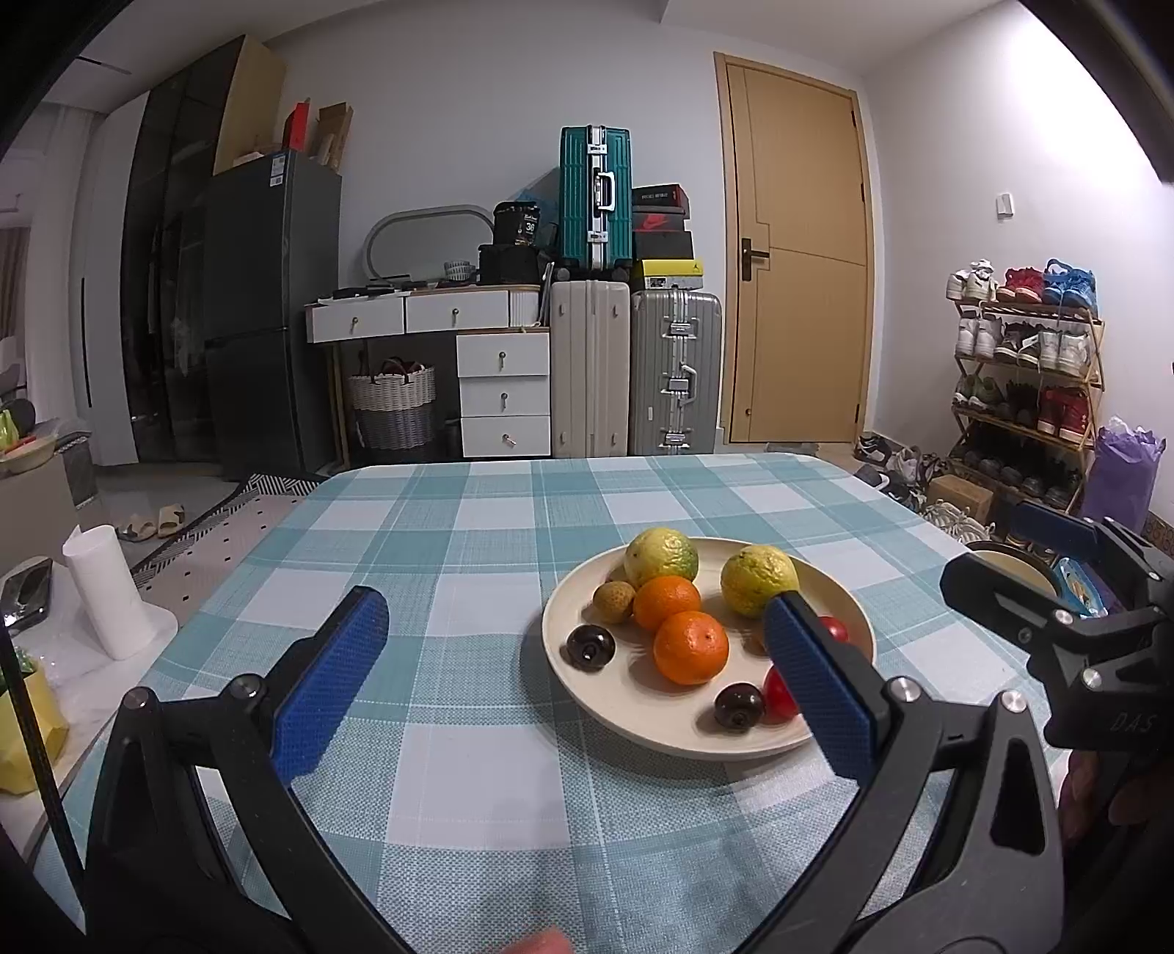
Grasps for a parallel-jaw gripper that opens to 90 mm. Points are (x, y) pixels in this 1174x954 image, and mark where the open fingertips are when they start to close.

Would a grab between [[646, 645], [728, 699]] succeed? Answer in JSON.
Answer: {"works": false, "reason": "blocked"}

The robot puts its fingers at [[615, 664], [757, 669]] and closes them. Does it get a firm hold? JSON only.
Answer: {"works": true}

